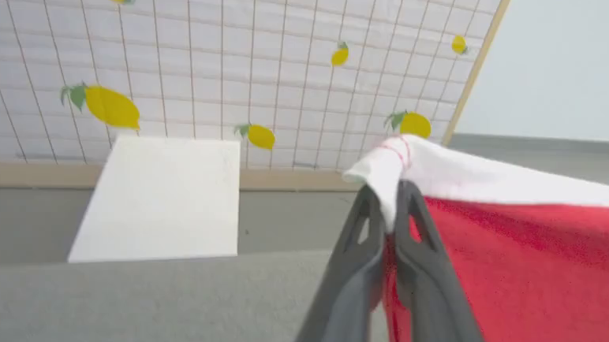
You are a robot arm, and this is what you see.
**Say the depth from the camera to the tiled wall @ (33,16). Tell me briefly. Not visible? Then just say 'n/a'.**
About 58.8 centimeters.

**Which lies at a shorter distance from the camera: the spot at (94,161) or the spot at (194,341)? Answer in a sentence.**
The nearer one is the spot at (194,341).

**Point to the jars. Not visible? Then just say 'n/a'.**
n/a

